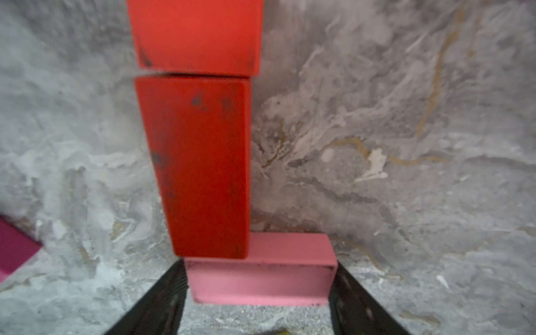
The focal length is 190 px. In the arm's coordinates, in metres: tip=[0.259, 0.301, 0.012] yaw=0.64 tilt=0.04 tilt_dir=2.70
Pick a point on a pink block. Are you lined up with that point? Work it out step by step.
Pink block: pixel (285, 274)
Going straight down, the gripper lands at: (258, 272)
Error right in the image ~ 0.011 m
Error up in the image ~ 0.018 m
Image right, in the arm's axes = (cos(yaw), sin(yaw)) = (cos(0.64), sin(0.64)) = (0.802, 0.597)
Image up, in the arm's axes = (-sin(yaw), cos(yaw)) = (-0.597, 0.802)
Move = error right * image right + error up * image up = 0.011 * (0.802, 0.597) + 0.018 * (-0.597, 0.802) = (-0.002, 0.021) m
New position = tip + move = (0.259, 0.301) + (-0.002, 0.021) = (0.257, 0.322) m
Length of the move = sqrt((-0.002)**2 + 0.021**2) = 0.021 m
Lined up (within 0.02 m)? 0.021 >= 0.02, so no
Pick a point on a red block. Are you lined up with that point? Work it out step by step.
Red block: pixel (196, 110)
Going straight down, the gripper lands at: (258, 272)
Error right in the image ~ -0.016 m
Error up in the image ~ 0.078 m
Image right, in the arm's axes = (cos(yaw), sin(yaw)) = (cos(0.64), sin(0.64)) = (0.802, 0.597)
Image up, in the arm's axes = (-sin(yaw), cos(yaw)) = (-0.597, 0.802)
Move = error right * image right + error up * image up = -0.016 * (0.802, 0.597) + 0.078 * (-0.597, 0.802) = (-0.059, 0.053) m
New position = tip + move = (0.259, 0.301) + (-0.059, 0.053) = (0.200, 0.354) m
Length of the move = sqrt((-0.059)**2 + 0.053**2) = 0.079 m
Lined up (within 0.02 m)? 0.079 >= 0.02, so no
